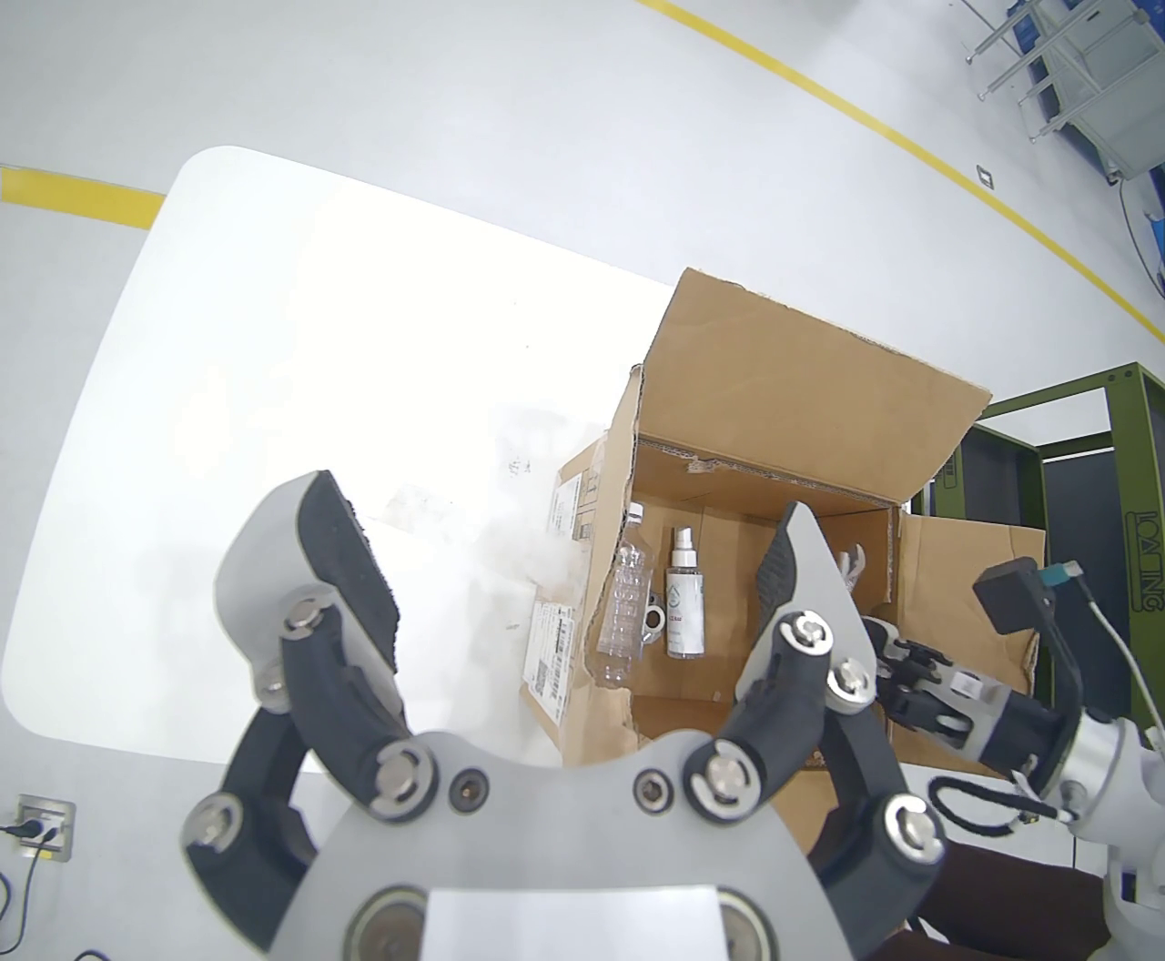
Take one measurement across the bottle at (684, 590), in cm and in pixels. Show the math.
True span: about 13.7 cm
Edge pixels: (683, 528), (686, 658)
Apparent span = sqrt((686 - 683)^2 + (658 - 528)^2) = 130 px
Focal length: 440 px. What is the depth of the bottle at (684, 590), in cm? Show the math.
Distance from the camera = focal length * true span / apparent span = 440 * 13.7 / 130 = 46.4 cm
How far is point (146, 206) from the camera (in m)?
0.949
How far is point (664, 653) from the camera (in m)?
0.478
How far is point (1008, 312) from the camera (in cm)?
187.1
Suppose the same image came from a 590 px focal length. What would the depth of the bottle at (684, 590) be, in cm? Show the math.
Distance from the camera = focal length * true span / apparent span = 590 * 13.7 / 130 = 62.2 cm
